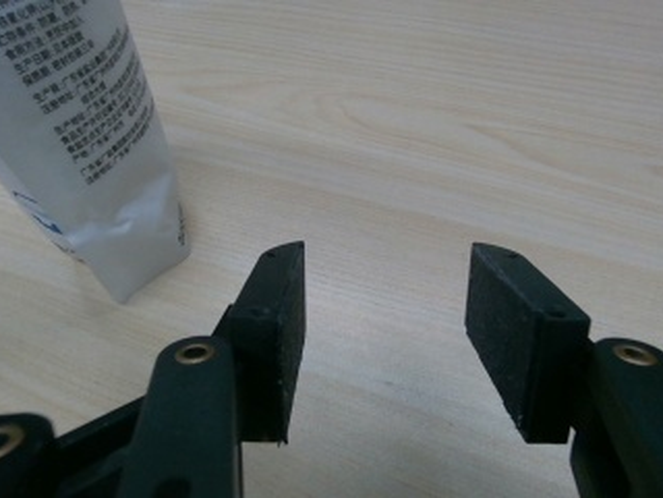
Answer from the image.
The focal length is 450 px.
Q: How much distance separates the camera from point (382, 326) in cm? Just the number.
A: 15.4
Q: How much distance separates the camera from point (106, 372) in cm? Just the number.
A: 14.7
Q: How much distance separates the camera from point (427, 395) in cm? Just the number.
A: 13.8
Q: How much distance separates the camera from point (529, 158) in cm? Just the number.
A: 20.8
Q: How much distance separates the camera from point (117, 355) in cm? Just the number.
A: 15.0
